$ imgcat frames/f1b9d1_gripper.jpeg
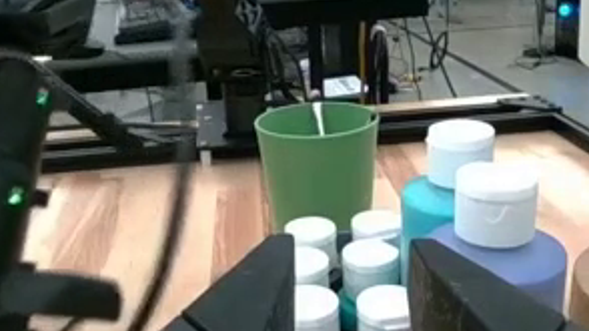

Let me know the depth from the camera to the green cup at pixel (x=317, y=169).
about 42.8 centimetres

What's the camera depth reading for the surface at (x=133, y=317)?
about 45.1 centimetres

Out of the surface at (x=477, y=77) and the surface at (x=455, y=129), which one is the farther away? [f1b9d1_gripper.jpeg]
the surface at (x=477, y=77)

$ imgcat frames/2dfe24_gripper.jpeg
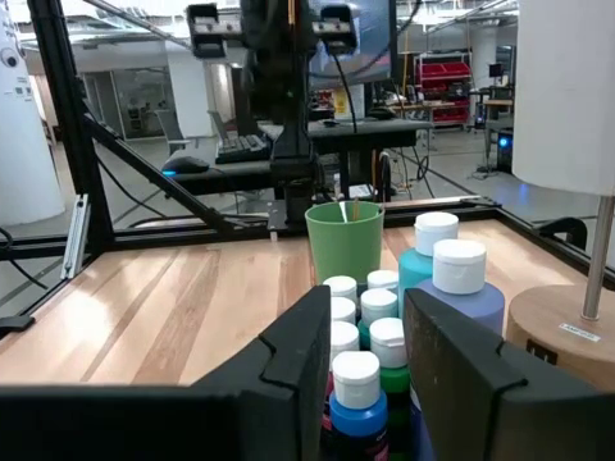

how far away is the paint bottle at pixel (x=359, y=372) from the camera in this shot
about 22.2 centimetres

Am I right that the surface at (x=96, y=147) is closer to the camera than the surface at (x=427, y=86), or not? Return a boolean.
true

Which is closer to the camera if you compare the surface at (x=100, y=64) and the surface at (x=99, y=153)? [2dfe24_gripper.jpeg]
the surface at (x=99, y=153)

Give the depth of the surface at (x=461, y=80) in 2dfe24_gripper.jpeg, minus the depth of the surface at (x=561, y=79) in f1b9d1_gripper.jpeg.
117.2 centimetres

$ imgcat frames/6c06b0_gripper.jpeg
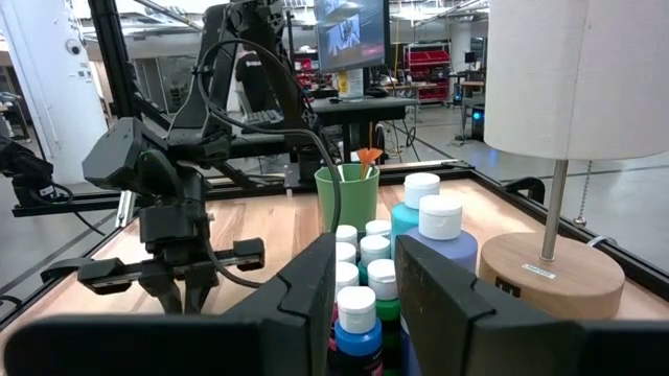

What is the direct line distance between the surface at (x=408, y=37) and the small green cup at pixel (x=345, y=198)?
about 522.6 centimetres

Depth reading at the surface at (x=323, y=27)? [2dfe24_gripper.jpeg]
about 46.5 centimetres

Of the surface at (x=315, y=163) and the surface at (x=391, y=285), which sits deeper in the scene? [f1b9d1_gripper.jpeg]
the surface at (x=315, y=163)

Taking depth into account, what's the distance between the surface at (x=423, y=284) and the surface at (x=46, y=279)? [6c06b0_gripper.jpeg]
about 61.4 centimetres

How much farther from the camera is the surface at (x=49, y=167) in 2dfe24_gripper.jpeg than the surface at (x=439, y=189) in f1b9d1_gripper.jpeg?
330.4 centimetres

